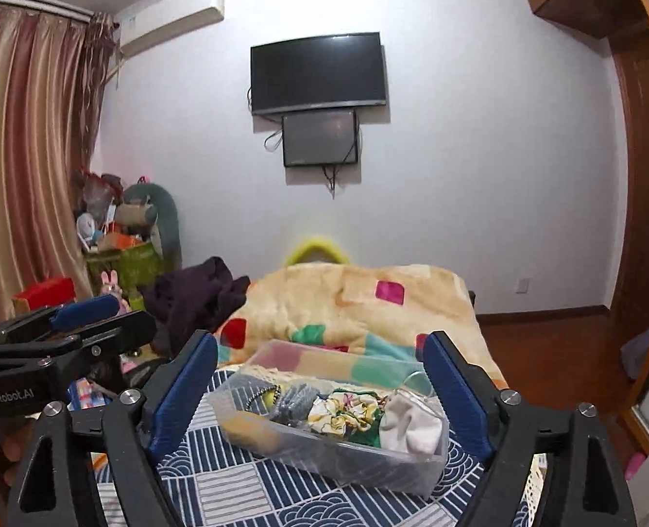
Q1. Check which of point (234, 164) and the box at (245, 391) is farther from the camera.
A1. point (234, 164)

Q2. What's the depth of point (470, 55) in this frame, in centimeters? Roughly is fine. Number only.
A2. 122

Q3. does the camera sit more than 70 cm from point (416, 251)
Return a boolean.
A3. true

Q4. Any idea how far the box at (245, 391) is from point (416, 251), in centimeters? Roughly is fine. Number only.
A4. 141

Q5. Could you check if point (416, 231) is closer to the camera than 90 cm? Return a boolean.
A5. false

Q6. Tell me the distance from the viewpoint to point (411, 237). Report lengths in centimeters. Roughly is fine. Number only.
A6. 159

